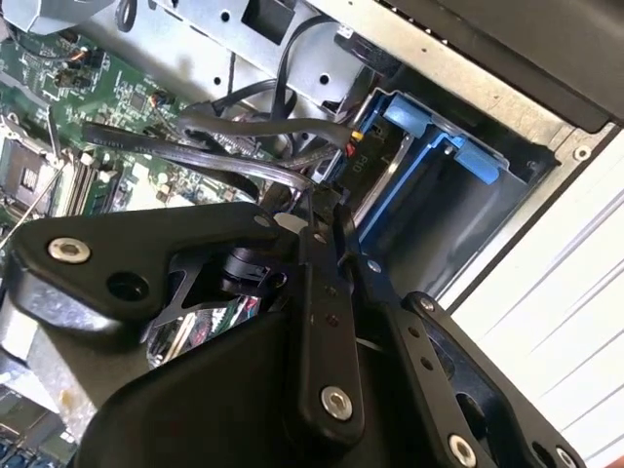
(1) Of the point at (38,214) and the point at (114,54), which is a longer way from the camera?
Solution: The point at (38,214).
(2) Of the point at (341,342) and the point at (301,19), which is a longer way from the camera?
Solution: The point at (301,19).
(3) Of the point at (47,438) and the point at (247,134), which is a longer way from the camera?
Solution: The point at (47,438).
